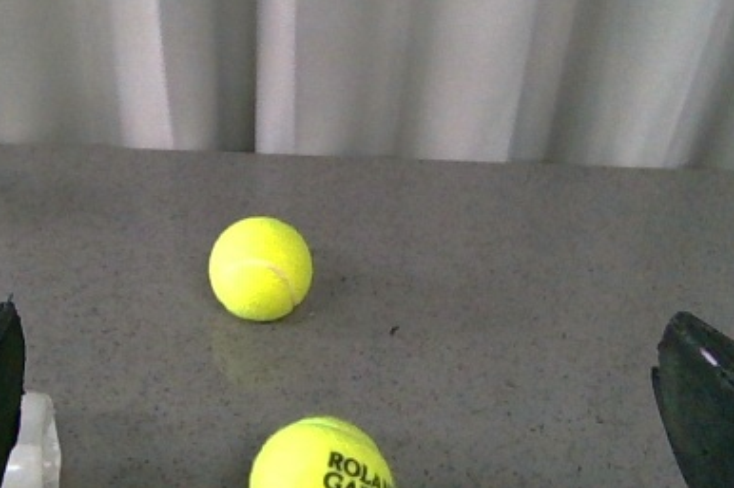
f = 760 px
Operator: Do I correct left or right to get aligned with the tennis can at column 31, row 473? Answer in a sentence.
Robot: In this image, the tennis can at column 31, row 473 sits on the gripper's left.
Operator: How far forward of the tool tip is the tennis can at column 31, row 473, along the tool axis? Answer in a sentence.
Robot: In the pointing direction, the distance still to close between the jaws and the tennis can at column 31, row 473 is 0.14 meters.
